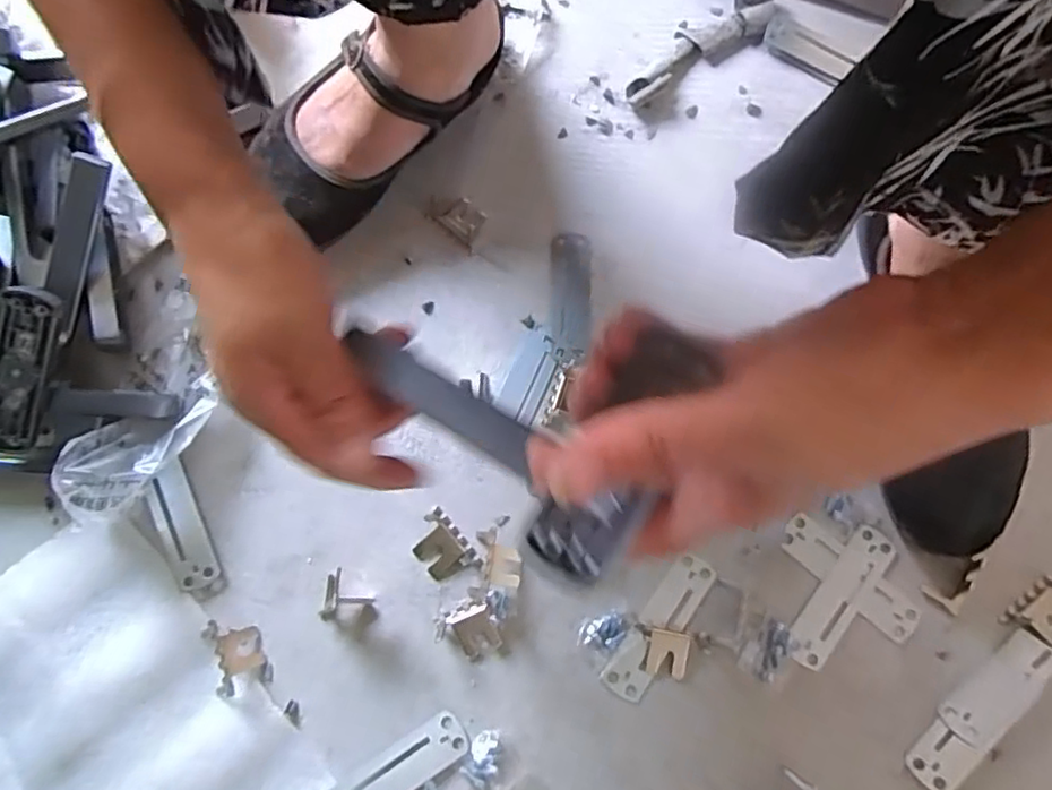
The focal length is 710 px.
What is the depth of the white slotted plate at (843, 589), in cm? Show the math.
Edges: (881, 533), (795, 661)
Real size: about 9.5 cm
Apparent size = sqrt((881 - 795)^2 + (661 - 533)^2) = 154 px
Depth = focal length * real size / apparent size = 710 * 9.5 / 154 = 43.8 cm
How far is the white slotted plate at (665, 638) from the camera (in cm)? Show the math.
Edges: (712, 567), (622, 699)
Real size: about 9.8 cm
Apparent size = sqrt((712 - 622)^2 + (699 - 567)^2) = 160 px
Depth = focal length * real size / apparent size = 710 * 9.8 / 160 = 43.5 cm
